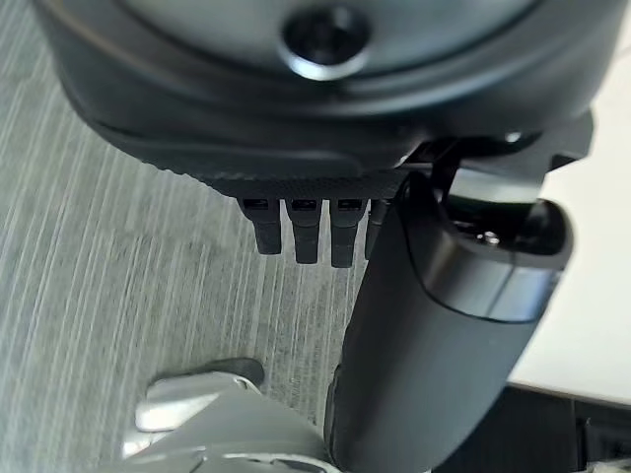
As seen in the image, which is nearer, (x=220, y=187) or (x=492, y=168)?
(x=492, y=168)

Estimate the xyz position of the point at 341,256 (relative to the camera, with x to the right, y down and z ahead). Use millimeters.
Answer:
(7, 5, 163)

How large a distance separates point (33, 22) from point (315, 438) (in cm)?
86.0

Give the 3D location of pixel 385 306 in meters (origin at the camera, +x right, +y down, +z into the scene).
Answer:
(0.012, 0.013, 0.066)

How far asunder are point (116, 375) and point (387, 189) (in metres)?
0.644

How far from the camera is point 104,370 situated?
530mm

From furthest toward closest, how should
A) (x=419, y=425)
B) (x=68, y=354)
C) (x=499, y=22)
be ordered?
(x=68, y=354) → (x=419, y=425) → (x=499, y=22)

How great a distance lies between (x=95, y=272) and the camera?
54.5 cm

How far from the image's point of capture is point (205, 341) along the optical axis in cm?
58.9

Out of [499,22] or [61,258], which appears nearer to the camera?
[499,22]

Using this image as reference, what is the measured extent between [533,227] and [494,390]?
0.121 ft

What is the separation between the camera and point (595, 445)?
12.19 inches

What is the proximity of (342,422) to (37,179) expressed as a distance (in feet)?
2.300

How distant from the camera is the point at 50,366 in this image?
0.506 m

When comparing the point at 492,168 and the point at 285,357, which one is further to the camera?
the point at 285,357

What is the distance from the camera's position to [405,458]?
82mm

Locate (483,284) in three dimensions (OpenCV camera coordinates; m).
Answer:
(0.027, 0.006, 0.053)

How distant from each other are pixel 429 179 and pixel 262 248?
11.9 centimetres

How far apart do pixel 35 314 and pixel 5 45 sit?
0.493m

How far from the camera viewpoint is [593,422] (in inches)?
12.62

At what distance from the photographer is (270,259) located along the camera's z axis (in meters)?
0.649

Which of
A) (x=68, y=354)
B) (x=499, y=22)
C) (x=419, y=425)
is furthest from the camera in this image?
(x=68, y=354)

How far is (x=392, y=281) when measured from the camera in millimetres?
63
